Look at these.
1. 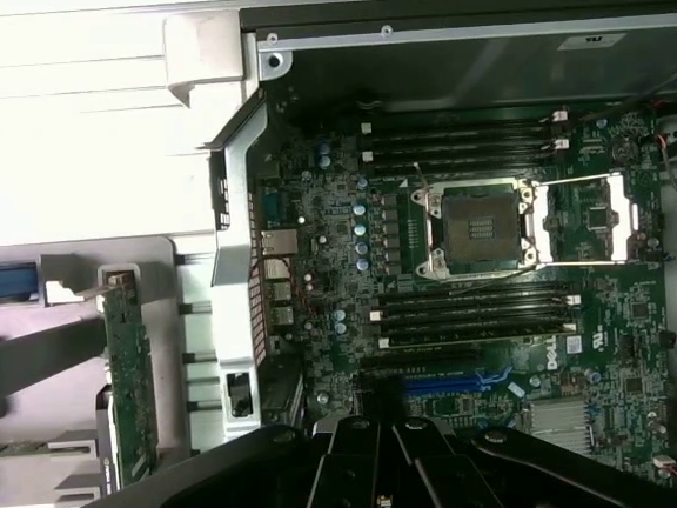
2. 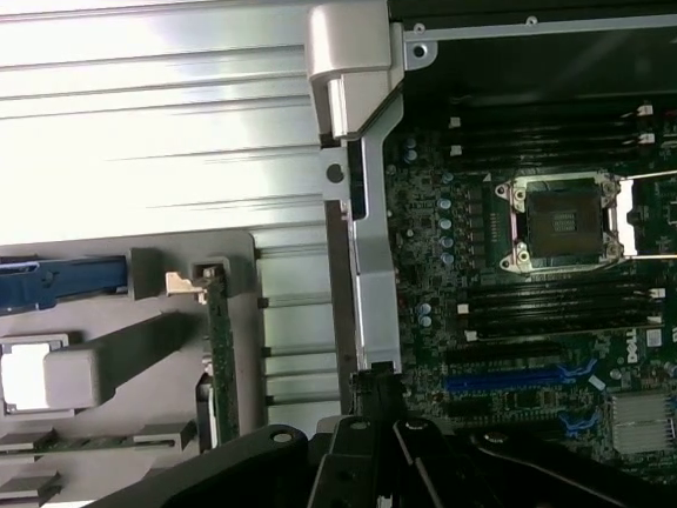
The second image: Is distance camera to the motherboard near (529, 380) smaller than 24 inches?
Yes.

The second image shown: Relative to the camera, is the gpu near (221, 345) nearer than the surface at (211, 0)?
Yes.

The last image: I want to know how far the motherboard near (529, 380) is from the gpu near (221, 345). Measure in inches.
Around 9.1 inches, point to point.

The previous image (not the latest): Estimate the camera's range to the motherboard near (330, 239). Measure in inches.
13.8 inches.

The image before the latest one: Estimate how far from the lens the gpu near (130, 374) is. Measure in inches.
12.5 inches, roughly.

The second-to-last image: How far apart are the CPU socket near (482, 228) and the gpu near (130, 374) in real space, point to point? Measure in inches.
Approximately 10.7 inches.

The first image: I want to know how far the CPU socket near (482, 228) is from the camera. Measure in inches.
Looks like 13.7 inches.

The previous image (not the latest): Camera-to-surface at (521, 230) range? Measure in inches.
Maybe 13.6 inches.

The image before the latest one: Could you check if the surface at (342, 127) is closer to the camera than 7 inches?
No.

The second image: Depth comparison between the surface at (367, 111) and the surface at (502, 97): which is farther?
The surface at (502, 97) lies farther out.

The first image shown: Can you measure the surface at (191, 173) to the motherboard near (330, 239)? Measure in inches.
It's about 4.9 inches.

